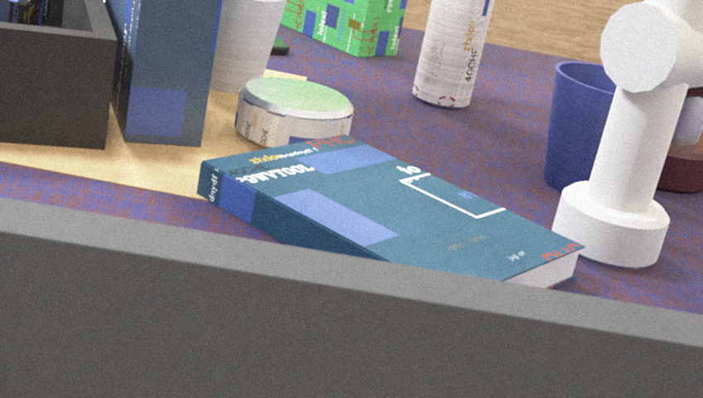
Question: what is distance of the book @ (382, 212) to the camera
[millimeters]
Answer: 637 mm.

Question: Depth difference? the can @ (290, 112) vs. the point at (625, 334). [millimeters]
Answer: 471 mm.

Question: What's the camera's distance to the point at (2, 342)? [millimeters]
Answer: 276 mm.

